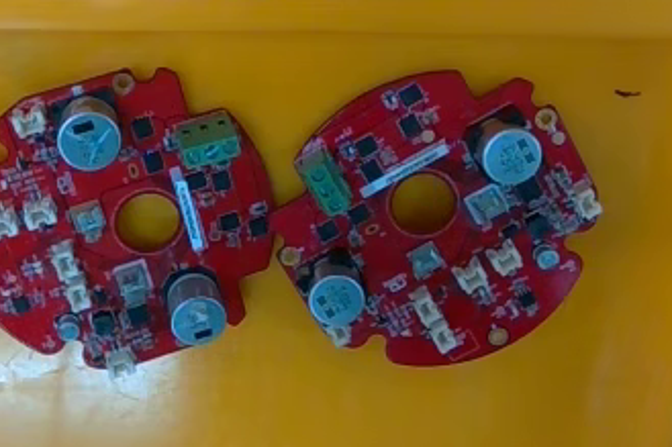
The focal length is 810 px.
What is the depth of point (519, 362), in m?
0.273
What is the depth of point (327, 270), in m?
0.231
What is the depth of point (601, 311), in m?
0.266
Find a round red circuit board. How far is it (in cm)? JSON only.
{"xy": [515, 180], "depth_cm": 21.6}
